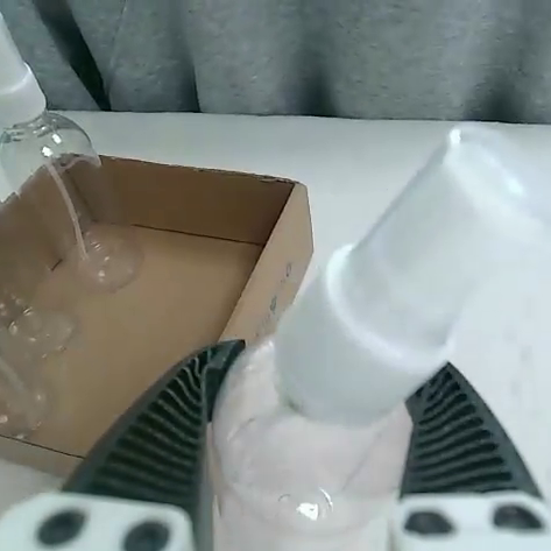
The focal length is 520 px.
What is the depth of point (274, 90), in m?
0.41
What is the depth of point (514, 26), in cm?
34.2
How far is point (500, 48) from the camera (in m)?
0.35
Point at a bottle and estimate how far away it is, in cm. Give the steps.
Position in the image: (43, 147)
Opposite edges: (3, 168), (80, 128)
Apparent size = √((80 − 3)² + (168 − 128)²) = 87 px
Real size ≈ 3.9 cm
Distance = focal length × real size / apparent size = 520 × 3.9 / 87 = 23.3 cm
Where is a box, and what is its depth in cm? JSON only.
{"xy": [225, 237], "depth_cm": 33.3}
